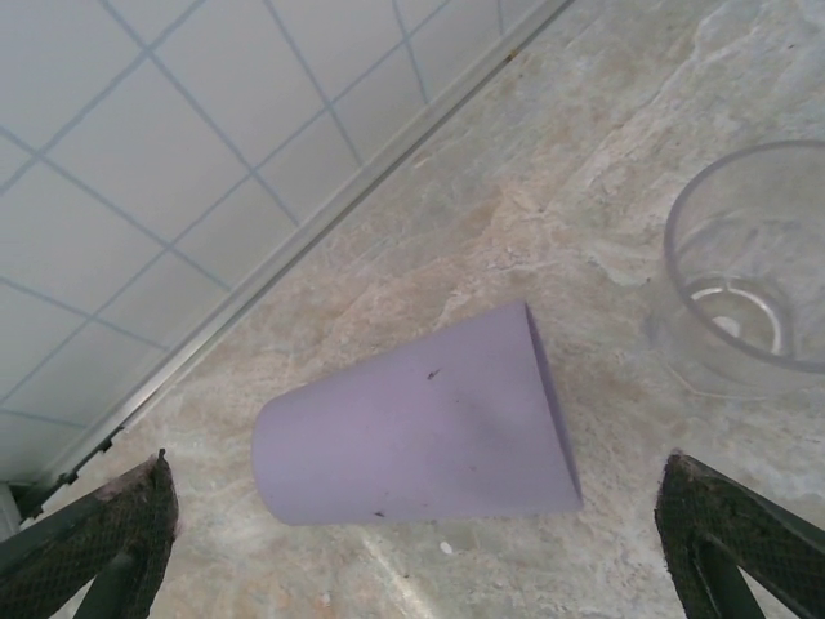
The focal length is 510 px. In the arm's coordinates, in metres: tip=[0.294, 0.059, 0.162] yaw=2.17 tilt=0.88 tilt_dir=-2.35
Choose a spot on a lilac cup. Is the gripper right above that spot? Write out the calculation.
Lilac cup: pixel (419, 432)
Going straight down, the gripper lands at: (473, 496)
Gap right in the picture ≈ -0.017 m
Gap up in the picture ≈ 0.021 m
Picture right, in the arm's axes = (cos(yaw), sin(yaw)) = (cos(2.17), sin(2.17)) = (-0.564, 0.826)
Picture up, in the arm's axes = (-sin(yaw), cos(yaw)) = (-0.826, -0.564)
Move = gap right × picture right + gap up × picture up = -0.017 × (-0.564, 0.826) + 0.021 × (-0.826, -0.564) = (-0.008, -0.026) m
New position = tip + move = (0.294, 0.059) + (-0.008, -0.026) = (0.286, 0.033) m
Distance to move = √((-0.008)² + (-0.026)²) = 0.027 m
Lined up (within 0.02 m)? 0.027 ≥ 0.02, so no
